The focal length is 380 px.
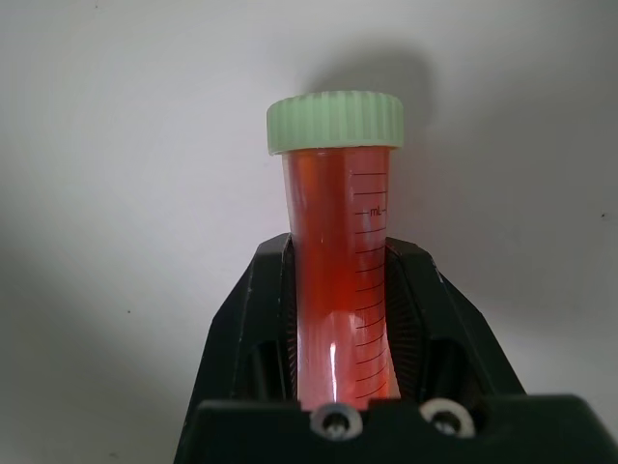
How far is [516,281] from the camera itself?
4.17 inches

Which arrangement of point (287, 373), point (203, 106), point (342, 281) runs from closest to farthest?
1. point (287, 373)
2. point (342, 281)
3. point (203, 106)

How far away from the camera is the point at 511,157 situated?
100mm

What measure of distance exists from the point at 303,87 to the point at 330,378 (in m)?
0.078

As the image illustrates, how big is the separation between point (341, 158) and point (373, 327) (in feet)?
0.135

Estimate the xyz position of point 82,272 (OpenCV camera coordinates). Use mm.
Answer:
(-81, 15, 138)

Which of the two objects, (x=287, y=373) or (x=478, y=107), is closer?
(x=287, y=373)

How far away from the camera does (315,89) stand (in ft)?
0.349

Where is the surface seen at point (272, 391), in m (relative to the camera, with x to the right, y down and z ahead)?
(-0.005, 0.027, 0.065)

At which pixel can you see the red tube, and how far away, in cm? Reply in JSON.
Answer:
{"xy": [340, 262], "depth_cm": 8.5}

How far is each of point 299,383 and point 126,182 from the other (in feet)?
0.282

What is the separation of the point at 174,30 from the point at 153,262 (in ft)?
0.244

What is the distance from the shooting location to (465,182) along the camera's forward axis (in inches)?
4.02

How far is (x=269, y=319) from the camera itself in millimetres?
66

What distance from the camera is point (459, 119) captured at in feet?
0.328

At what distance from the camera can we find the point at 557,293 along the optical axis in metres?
0.105

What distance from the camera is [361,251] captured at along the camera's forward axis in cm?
8.5

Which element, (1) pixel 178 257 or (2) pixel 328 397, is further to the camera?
(1) pixel 178 257
